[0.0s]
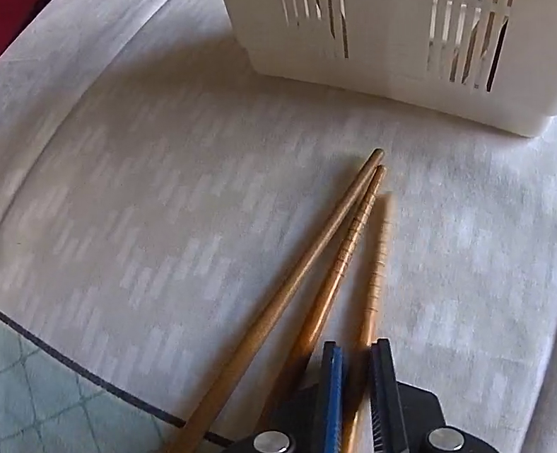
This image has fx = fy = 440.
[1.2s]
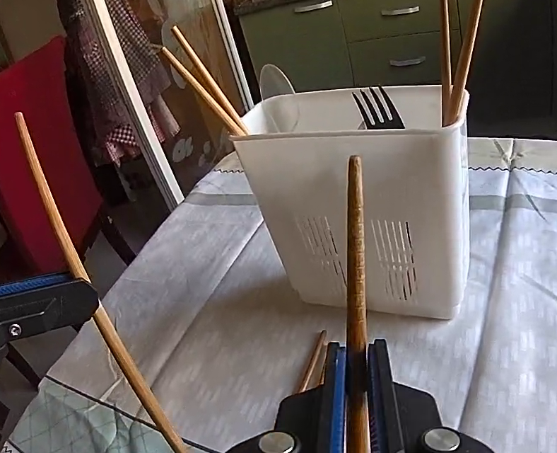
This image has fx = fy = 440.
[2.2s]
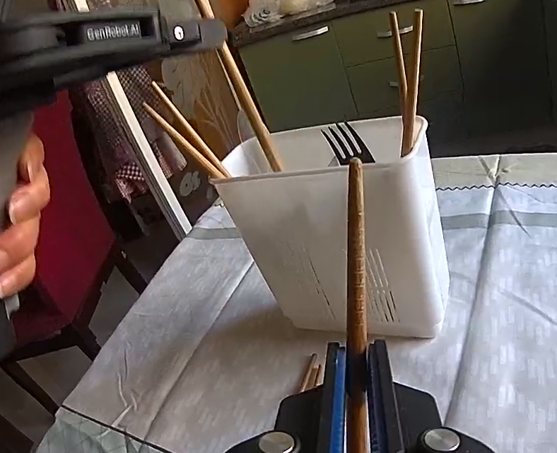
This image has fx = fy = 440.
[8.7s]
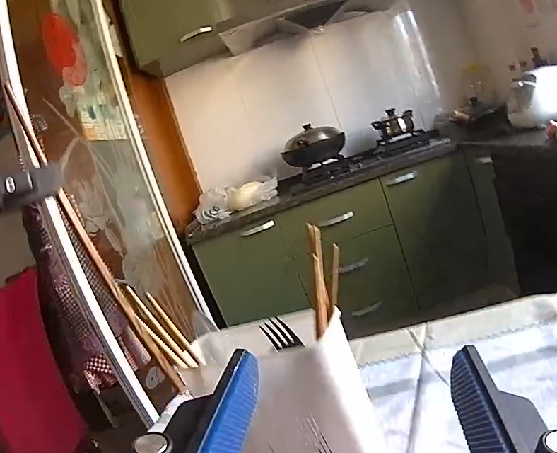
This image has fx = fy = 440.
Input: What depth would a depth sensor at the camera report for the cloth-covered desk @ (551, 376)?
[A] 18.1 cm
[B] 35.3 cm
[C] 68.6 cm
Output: [B]
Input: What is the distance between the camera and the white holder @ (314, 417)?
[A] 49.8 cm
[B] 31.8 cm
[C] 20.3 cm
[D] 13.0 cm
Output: [B]
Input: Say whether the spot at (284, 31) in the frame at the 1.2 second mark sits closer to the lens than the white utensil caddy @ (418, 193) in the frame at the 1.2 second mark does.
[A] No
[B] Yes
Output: [A]
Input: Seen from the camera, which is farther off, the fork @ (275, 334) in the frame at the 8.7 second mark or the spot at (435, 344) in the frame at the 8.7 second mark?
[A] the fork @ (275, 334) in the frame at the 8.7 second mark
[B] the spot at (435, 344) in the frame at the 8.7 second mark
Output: [B]
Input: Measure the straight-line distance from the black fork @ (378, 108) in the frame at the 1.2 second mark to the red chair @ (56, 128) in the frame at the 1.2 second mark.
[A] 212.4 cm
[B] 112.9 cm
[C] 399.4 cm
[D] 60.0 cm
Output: [B]
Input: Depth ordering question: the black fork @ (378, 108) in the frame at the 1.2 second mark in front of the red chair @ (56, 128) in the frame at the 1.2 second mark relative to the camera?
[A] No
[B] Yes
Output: [B]
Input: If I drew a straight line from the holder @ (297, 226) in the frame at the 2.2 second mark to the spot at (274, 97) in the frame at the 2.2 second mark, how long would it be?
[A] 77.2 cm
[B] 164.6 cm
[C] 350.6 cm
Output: [B]
